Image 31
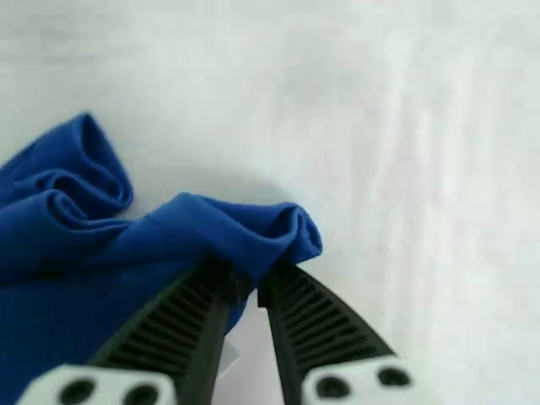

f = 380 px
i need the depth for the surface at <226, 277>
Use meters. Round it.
Estimated at 0.11 meters.
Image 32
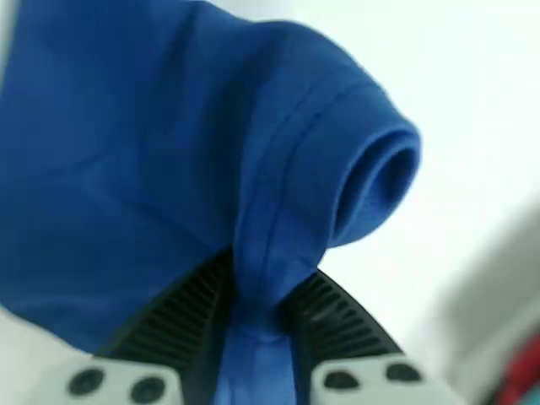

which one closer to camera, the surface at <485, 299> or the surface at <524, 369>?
The nearer one is the surface at <524, 369>.
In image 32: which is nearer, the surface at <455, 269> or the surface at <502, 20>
That's the surface at <502, 20>.
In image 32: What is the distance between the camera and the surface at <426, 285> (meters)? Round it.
Estimated at 0.20 meters.
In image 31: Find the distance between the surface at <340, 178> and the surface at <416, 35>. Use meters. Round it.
Roughly 0.04 meters.
